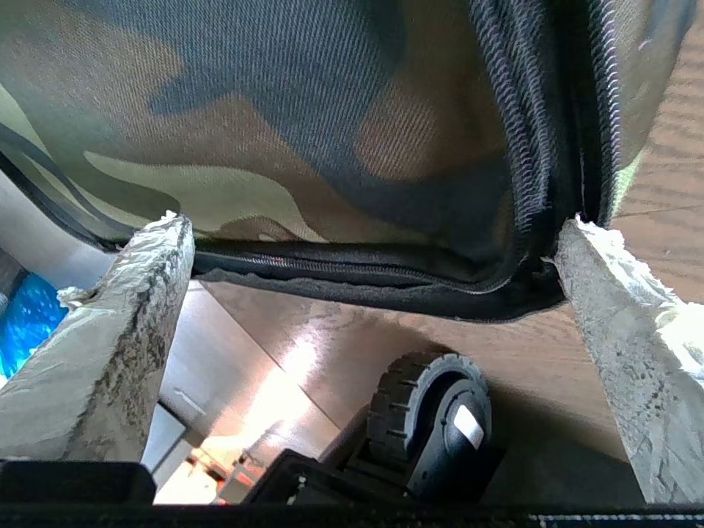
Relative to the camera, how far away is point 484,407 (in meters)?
0.52

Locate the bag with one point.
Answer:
(303,109)

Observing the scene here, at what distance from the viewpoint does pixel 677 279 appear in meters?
0.31

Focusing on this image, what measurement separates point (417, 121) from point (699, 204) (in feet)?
0.70

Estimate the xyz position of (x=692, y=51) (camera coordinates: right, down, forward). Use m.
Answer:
(0.156, -0.098, 0.223)

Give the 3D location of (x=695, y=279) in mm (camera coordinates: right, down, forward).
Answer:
(214, 10, 301)

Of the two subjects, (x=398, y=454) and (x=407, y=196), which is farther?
(x=398, y=454)

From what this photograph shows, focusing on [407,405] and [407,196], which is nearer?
[407,196]

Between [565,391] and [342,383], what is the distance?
15.07 inches

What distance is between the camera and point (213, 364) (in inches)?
44.78

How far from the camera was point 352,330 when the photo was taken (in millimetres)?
622

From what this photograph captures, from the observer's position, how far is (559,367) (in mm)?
439

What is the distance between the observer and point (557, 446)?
494 mm

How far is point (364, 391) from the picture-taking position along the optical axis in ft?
2.43

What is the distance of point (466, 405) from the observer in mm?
490

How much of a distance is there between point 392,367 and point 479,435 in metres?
0.12

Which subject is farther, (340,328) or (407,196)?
(340,328)

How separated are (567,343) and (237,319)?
56.6 centimetres
